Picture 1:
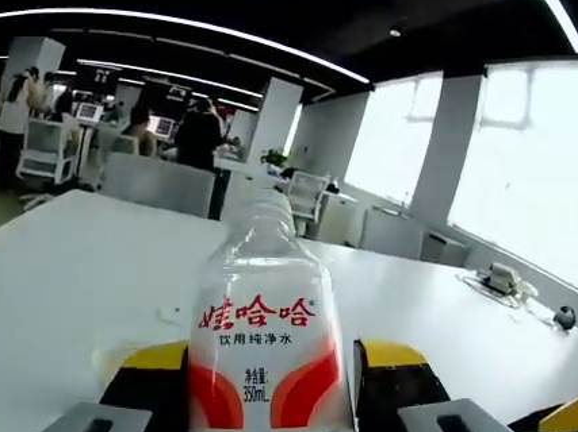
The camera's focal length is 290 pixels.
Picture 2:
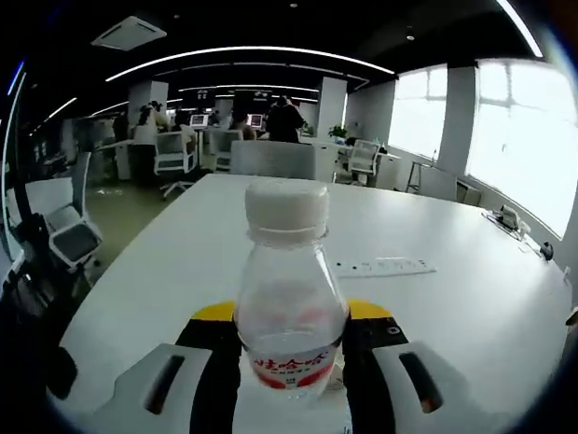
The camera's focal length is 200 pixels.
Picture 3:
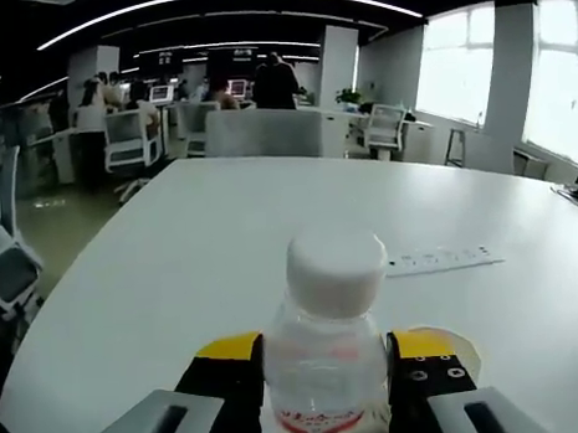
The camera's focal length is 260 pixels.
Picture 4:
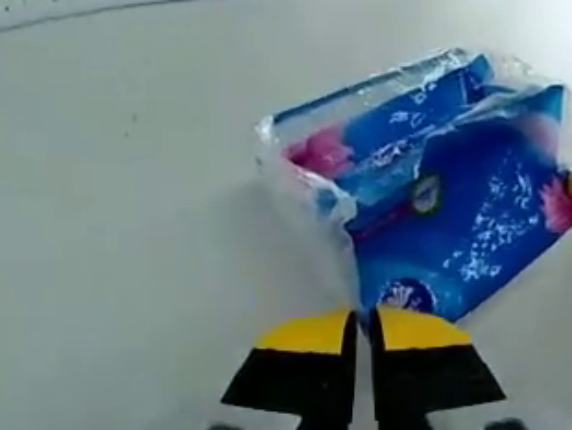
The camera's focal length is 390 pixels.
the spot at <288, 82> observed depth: 0.2 m.
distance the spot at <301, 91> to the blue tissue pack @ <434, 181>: 0.1 m.
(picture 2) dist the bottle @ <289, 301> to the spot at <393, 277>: 0.4 m.
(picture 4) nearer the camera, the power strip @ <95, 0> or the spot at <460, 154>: The spot at <460, 154>.
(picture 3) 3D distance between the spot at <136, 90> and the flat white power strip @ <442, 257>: 3.1 m.
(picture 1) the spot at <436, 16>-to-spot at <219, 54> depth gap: 2.8 m.
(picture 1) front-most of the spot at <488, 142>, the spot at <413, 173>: The spot at <488, 142>.
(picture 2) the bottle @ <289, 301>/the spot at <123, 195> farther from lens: The spot at <123, 195>.
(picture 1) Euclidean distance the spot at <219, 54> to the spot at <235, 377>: 6.0 m.
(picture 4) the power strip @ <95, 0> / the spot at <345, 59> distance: 0.2 m.
